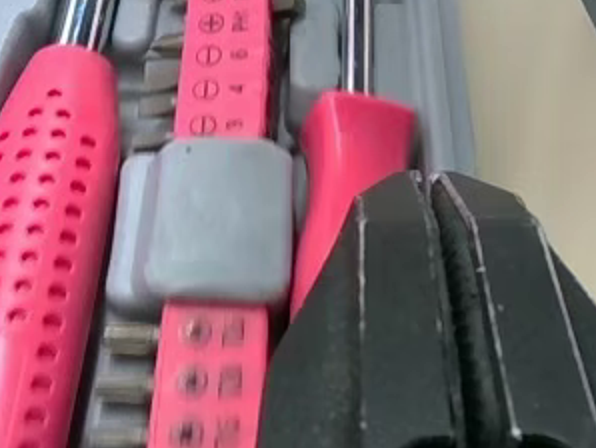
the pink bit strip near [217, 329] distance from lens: 11.5 cm
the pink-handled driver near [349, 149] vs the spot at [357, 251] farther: The pink-handled driver near [349, 149]
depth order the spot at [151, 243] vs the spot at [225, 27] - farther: The spot at [225, 27]
